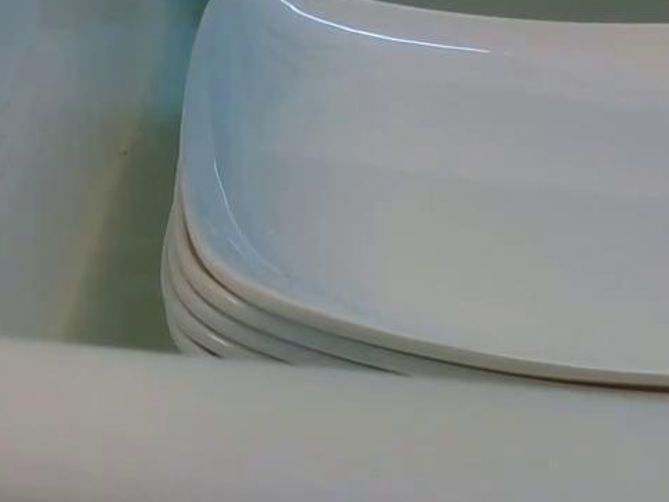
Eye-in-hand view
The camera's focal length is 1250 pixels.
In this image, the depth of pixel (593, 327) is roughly 33 cm.
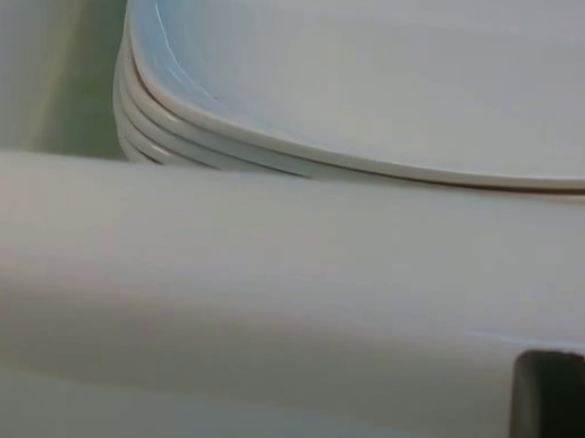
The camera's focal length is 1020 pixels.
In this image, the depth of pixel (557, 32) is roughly 41 cm.
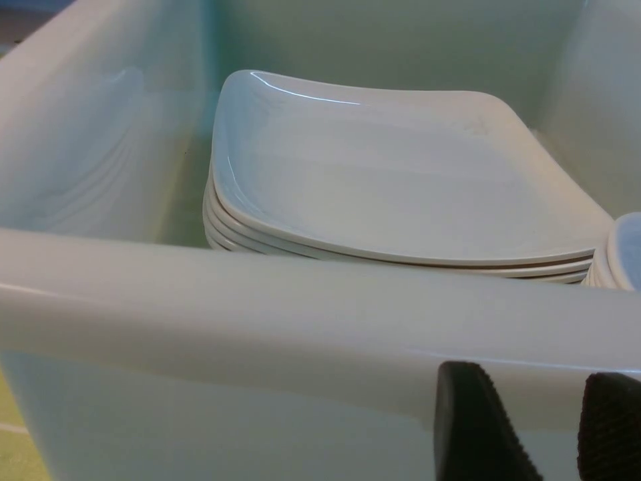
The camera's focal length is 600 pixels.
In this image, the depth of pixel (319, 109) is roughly 47 cm.
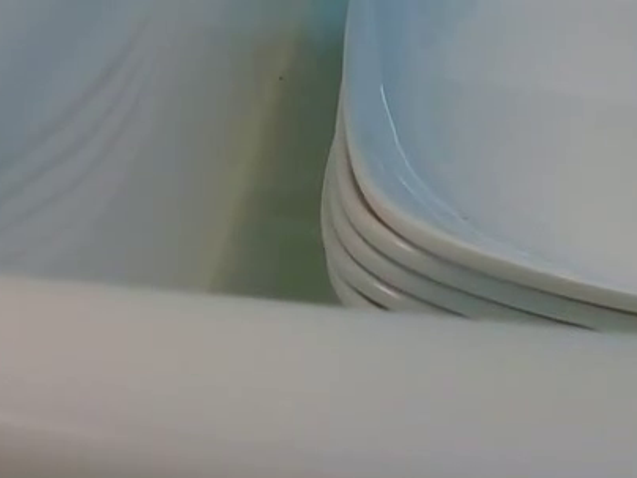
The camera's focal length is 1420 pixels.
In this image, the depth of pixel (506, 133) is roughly 38 cm.
